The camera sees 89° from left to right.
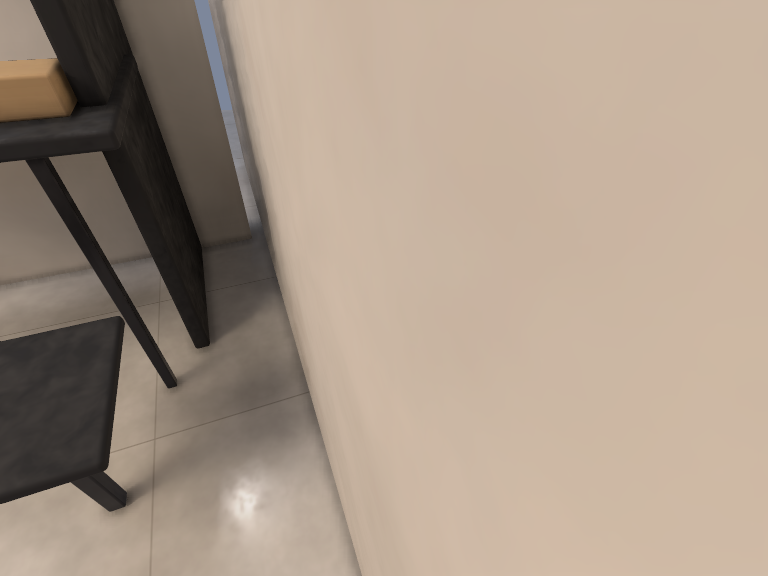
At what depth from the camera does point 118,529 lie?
3.196 ft

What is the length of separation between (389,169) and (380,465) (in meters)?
0.277

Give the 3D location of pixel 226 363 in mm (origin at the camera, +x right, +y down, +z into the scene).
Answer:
(-540, 259, 1344)

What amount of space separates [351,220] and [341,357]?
21.4 cm

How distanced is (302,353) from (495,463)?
1.056 m

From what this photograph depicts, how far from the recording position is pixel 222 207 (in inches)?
67.47

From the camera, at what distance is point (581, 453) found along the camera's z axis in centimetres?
9.2

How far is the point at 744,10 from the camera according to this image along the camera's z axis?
0.152ft

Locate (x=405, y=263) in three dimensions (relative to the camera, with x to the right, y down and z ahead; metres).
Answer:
(0.009, -0.011, 0.173)

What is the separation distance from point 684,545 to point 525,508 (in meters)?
0.057

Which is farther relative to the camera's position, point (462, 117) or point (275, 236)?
point (275, 236)

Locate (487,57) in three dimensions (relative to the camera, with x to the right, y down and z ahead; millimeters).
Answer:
(24, -54, 91)

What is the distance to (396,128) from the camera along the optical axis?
14.9 centimetres

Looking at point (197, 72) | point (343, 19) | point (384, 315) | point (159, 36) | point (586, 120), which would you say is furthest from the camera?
point (197, 72)

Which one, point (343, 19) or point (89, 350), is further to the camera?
point (89, 350)

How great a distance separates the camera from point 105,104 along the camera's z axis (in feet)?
2.741

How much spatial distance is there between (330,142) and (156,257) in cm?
104.2

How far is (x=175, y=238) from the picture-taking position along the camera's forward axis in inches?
48.42

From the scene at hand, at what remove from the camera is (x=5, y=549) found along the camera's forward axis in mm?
937

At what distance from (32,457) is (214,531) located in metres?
0.505

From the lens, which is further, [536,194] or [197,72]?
[197,72]

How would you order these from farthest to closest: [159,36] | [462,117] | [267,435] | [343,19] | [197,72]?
[197,72] > [159,36] > [267,435] > [343,19] > [462,117]

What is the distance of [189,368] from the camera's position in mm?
1325
